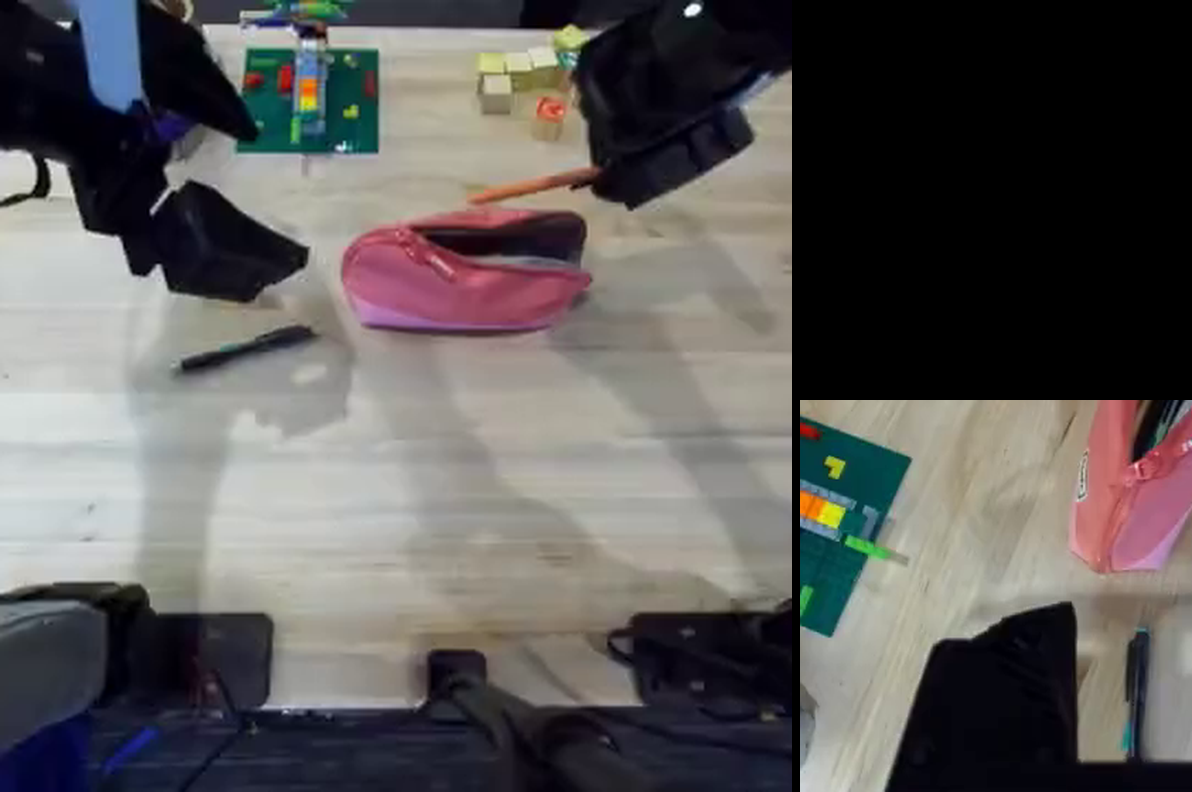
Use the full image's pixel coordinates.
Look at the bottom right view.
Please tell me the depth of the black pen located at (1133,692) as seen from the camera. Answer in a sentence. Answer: The black pen located at (1133,692) has a depth from the camera of 38.6 cm.
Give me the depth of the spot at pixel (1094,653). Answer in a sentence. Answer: The spot at pixel (1094,653) has a depth from the camera of 40.0 cm.
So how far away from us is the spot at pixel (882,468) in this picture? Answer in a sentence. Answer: Seen from the camera, the spot at pixel (882,468) lies at a depth of 44.8 cm.
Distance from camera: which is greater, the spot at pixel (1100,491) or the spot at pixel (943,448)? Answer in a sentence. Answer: Between the spot at pixel (1100,491) and the spot at pixel (943,448), the more distant from the lens is the spot at pixel (943,448).
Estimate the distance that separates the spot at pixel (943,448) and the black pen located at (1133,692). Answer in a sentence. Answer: Measured in 3D, the distance from the spot at pixel (943,448) to the black pen located at (1133,692) is 25.3 cm.
